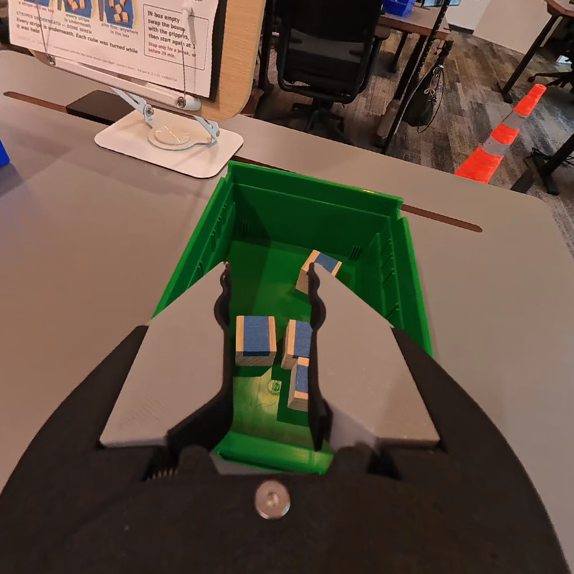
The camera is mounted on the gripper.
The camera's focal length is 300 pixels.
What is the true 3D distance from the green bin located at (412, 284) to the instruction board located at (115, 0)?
roughly 46.1 centimeters
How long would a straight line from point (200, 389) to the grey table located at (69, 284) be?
Roughly 34.6 centimeters in a straight line.
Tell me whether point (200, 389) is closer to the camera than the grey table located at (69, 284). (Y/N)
Y
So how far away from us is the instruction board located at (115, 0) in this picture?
Depth: 34.5 centimeters.
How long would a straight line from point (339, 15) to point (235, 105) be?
163.3 centimeters or so.
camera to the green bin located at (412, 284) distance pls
I'd say 28.7 centimeters.
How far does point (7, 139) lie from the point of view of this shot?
I'd estimate 46.6 centimeters.
